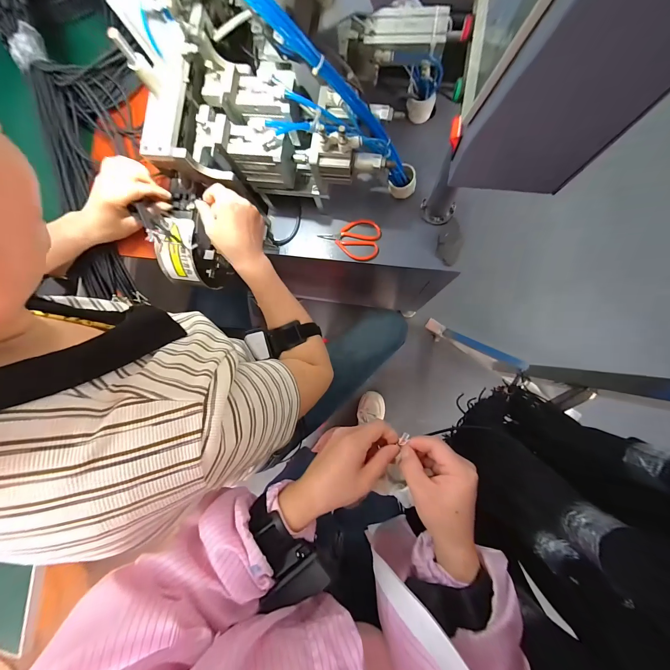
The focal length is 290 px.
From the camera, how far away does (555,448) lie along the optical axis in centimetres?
42.5

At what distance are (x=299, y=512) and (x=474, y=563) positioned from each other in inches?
6.59

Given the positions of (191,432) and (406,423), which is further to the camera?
(406,423)

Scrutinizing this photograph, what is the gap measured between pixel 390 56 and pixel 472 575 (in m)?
0.62

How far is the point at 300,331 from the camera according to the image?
41.7 cm

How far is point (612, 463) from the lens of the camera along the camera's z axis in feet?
1.14

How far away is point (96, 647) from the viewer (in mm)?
184

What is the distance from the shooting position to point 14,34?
0.43m

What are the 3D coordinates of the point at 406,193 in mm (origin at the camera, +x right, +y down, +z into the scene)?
(131, -257, 521)

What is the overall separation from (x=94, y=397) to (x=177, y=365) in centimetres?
5.7

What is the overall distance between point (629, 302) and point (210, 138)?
2.459 ft

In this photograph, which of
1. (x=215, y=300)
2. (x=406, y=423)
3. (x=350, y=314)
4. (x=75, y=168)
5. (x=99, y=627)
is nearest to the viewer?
(x=99, y=627)

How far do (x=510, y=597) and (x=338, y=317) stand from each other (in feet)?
3.03

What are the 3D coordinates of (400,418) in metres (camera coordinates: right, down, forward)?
(0.346, 0.440, 1.507)

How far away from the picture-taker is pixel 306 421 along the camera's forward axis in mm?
627

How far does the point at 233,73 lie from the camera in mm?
393

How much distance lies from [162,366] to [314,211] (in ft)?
1.38

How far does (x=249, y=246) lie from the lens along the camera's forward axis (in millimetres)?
399

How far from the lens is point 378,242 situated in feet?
2.03

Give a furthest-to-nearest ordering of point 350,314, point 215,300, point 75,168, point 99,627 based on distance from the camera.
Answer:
point 350,314 > point 215,300 > point 75,168 > point 99,627

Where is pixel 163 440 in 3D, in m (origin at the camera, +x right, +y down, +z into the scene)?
(-0.118, 0.073, 0.197)

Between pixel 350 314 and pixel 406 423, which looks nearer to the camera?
pixel 350 314

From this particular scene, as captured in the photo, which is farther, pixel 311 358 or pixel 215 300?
pixel 215 300
